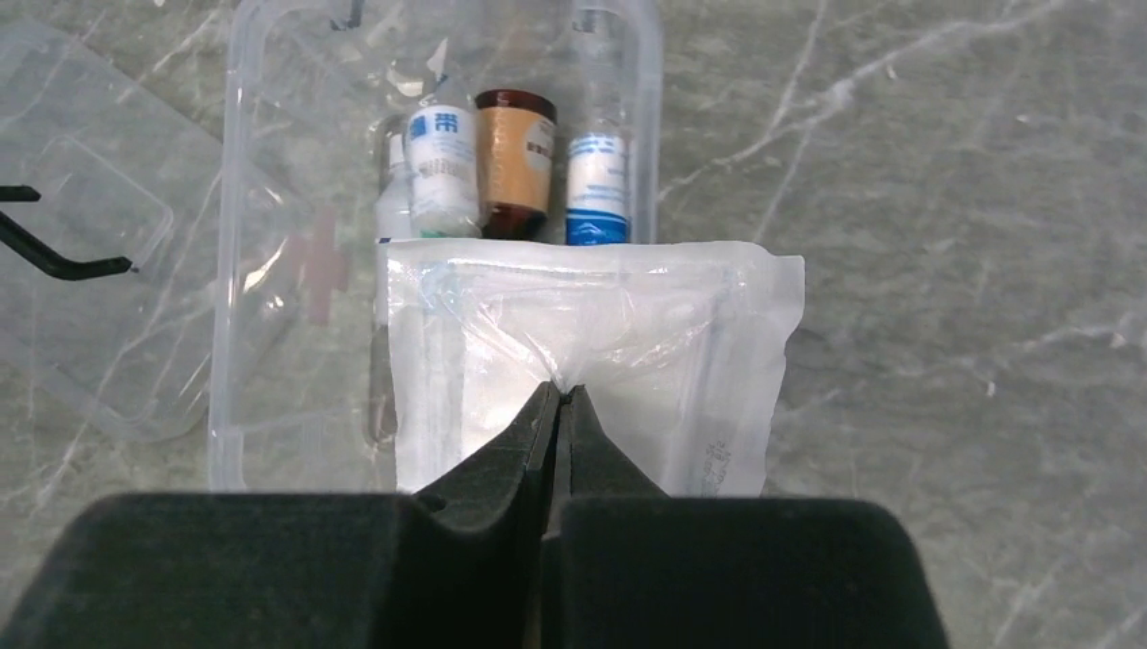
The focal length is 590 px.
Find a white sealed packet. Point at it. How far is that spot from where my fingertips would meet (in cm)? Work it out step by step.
Where the fingertips would meet: pixel (561, 395), depth ≈ 14.9 cm
White sealed packet: pixel (636, 338), depth ≈ 17.0 cm
Ahead = object depth − fingertip depth = 17.0 − 14.9 = 2.1 cm
Right of the fingertips ≈ 2.1 cm
Down from the fingertips ≈ -1.4 cm
Straight-line distance = √(ahead² + right² + down²) = √(2.1² + 2.1² + (-1.4)²) = 3.3 cm
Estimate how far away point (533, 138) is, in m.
0.297
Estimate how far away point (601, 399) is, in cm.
17.4
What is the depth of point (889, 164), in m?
0.331
